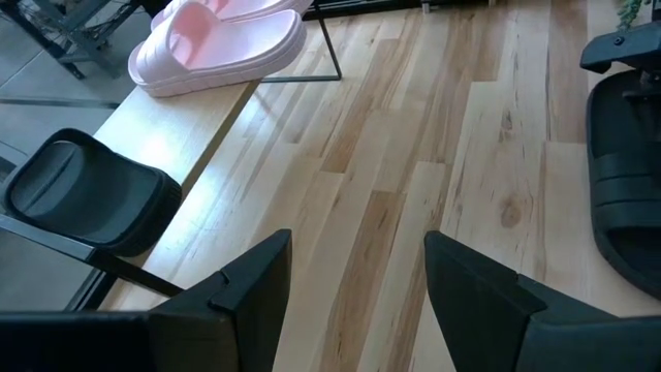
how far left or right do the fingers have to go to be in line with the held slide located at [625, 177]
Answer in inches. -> right by 9.2
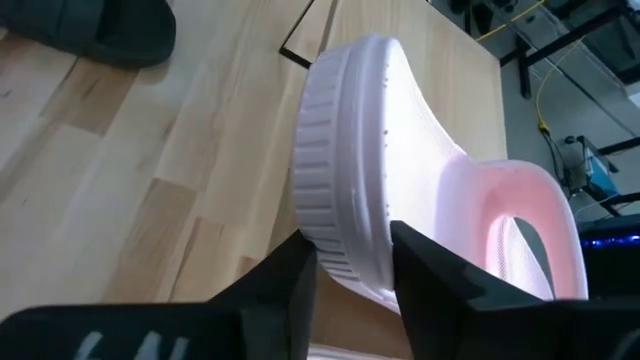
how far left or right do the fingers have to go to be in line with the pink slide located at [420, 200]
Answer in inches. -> right by 1.3
